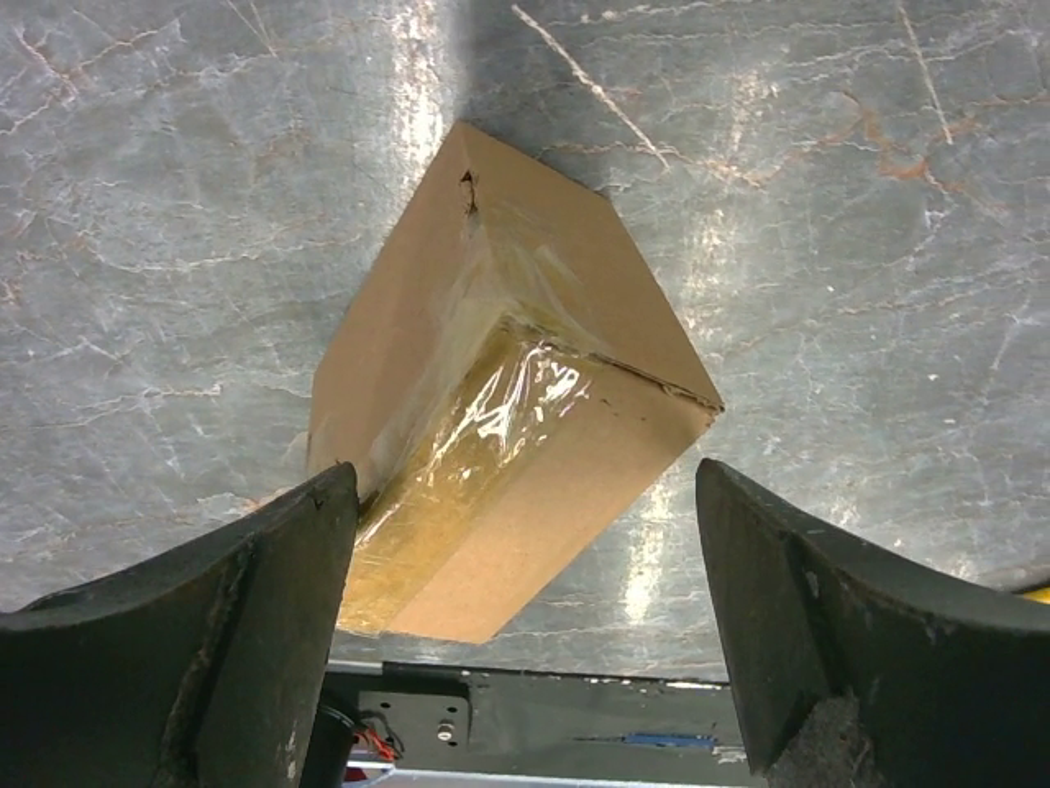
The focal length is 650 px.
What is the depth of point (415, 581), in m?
0.161
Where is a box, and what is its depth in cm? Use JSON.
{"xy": [512, 381], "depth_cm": 12.6}
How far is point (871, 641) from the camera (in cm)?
7.2
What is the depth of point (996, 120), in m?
0.200
